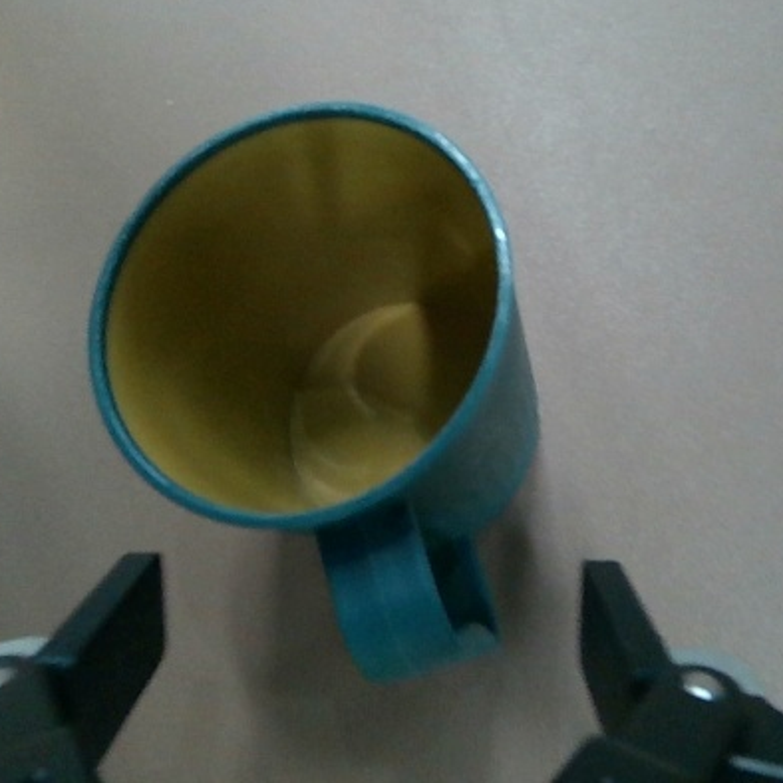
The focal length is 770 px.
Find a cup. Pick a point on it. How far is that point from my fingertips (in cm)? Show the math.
Where the fingertips would meet: at (373, 605), depth: about 16.4 cm
Cup: at (311, 366), depth: about 23.1 cm
Ahead = object depth - fingertip depth = 23.1 - 16.4 = 6.7 cm
Right of the fingertips: about -2.3 cm
Down from the fingertips: about -4.7 cm
Distance = sqrt(ahead^2 + right^2 + down^2) = sqrt(6.7^2 + (-2.3)^2 + (-4.7)^2) = 8.5 cm
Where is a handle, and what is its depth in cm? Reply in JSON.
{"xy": [412, 595], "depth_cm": 12.1}
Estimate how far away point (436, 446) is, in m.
0.118
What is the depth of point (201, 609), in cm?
21.6
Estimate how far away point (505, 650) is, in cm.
19.5
